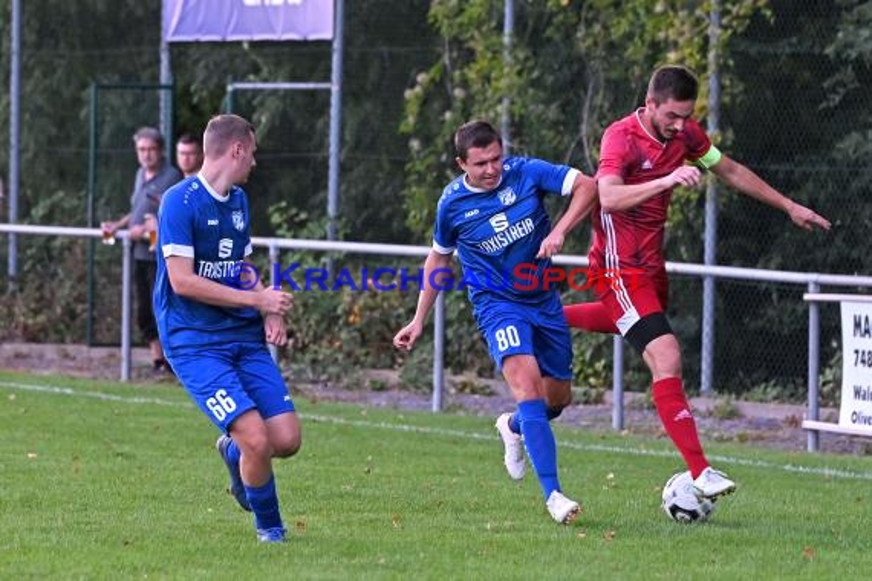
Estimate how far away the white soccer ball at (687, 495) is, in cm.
1893.7
